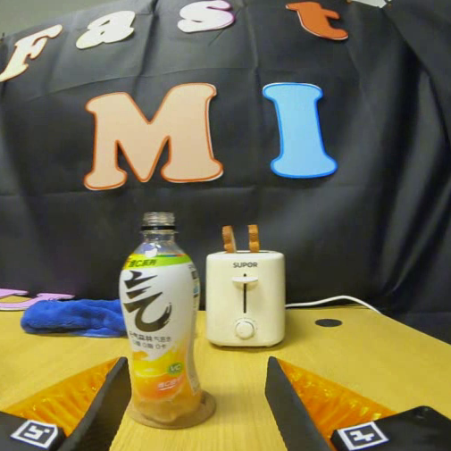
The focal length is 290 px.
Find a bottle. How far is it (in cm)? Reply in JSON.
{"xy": [159, 288], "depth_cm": 21.4}
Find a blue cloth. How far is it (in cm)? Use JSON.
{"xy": [87, 318], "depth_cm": 50.9}
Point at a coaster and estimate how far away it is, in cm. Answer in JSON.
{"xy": [203, 413], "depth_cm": 23.9}
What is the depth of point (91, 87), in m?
0.740
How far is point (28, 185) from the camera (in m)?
0.783
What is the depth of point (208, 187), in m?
0.745
